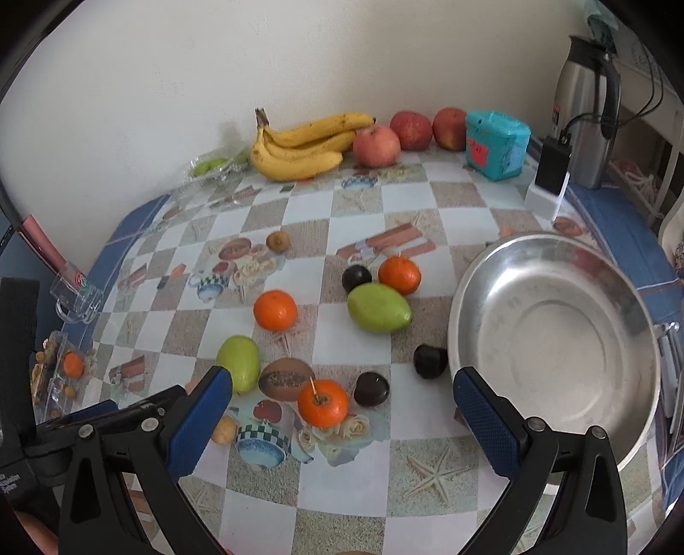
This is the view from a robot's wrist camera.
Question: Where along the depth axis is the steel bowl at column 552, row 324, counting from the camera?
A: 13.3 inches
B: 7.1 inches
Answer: B

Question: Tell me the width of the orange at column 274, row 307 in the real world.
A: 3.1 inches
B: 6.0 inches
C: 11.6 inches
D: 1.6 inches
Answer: D

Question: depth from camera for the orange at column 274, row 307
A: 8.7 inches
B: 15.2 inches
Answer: A

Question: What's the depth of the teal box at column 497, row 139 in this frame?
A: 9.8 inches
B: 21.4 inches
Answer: A

